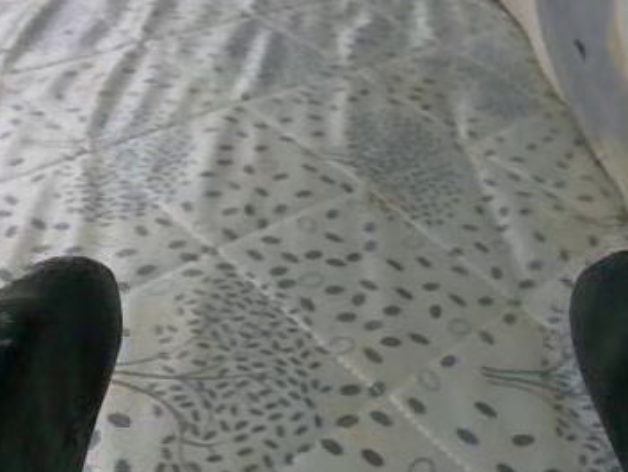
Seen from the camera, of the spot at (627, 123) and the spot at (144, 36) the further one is the spot at (144, 36).
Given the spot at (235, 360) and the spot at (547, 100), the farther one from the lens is the spot at (547, 100).
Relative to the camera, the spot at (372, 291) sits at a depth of 31.1cm.
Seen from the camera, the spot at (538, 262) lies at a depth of 34.1cm.
